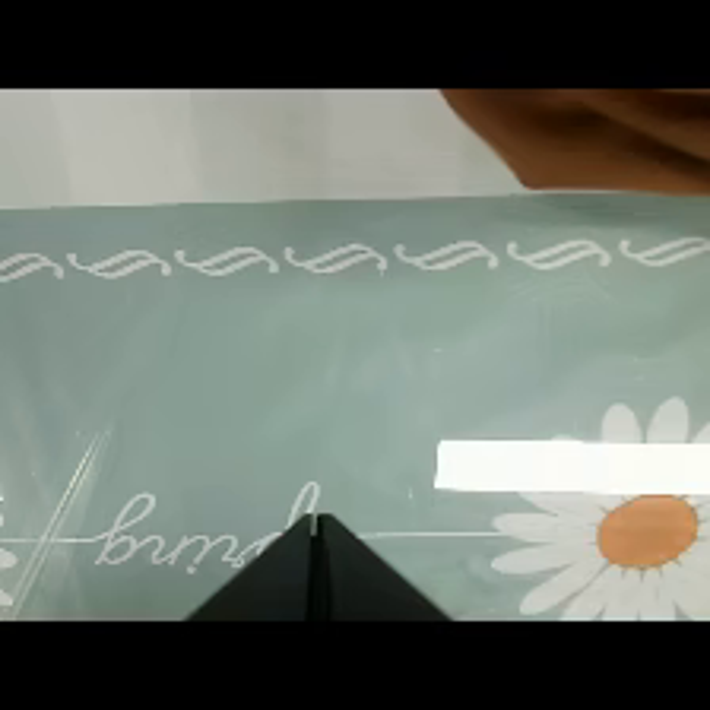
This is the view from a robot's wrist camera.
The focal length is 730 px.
### Is point (210, 486) farther from the camera than point (397, 299)? Write 1 for yes and 0 for no.
1

### Is point (283, 556) farther from the camera than point (87, 505)? Write 1 for yes and 0 for no.
0

### Is point (702, 315) farther from the camera than point (464, 521)? Write 1 for yes and 0 for no.
0

### From the camera, how far is point (359, 416)? Tell me briefly.
Point (359, 416) sits 28.9 cm from the camera.

### If I drew a straight line from point (210, 486) to point (283, 556), how long would it be? Tell me briefly.
The vector from point (210, 486) to point (283, 556) has a length of 14.9 cm.

### distance point (359, 416) and point (87, 505)
Tell me briefly.
A string stretched from point (359, 416) to point (87, 505) would measure 12.5 cm.

